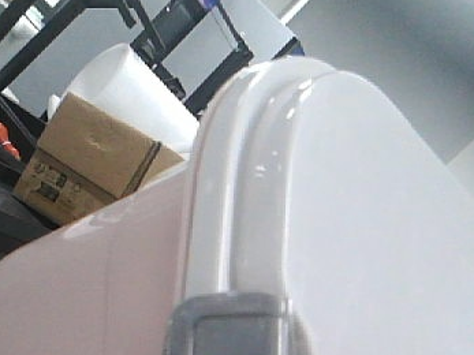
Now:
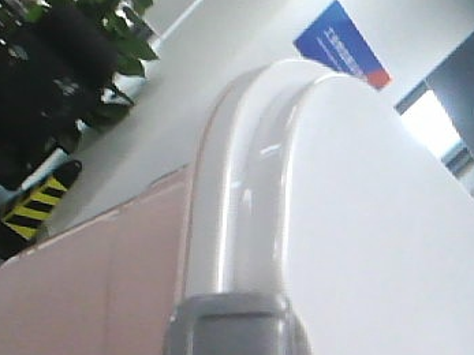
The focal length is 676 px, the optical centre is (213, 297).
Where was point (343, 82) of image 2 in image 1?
[344, 80]
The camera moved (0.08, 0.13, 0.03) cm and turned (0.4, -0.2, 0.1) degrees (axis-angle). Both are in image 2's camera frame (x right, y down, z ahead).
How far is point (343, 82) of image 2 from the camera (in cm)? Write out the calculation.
Match in image 1: (344, 80)
Lens distortion: small
Without the rotation = (344, 80) rotated by (-0.4, 0.2, -0.1) degrees = (346, 85)
Disparity in x = 346 - 343 = 3 px, too small to triangulate
Depth by eye ≈ 21.7 cm
